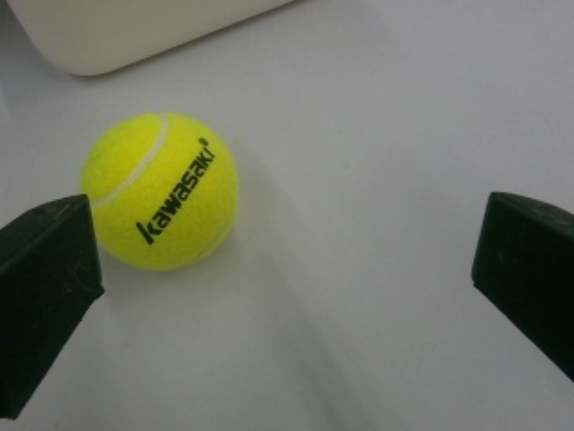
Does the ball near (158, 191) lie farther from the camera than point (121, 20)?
no
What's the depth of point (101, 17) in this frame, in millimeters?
204 millimeters
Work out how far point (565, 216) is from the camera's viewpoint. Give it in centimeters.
8.0 centimeters
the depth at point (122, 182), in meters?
0.135 meters
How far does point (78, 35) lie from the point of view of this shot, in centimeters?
20.7 centimeters
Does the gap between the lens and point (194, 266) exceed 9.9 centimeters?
yes
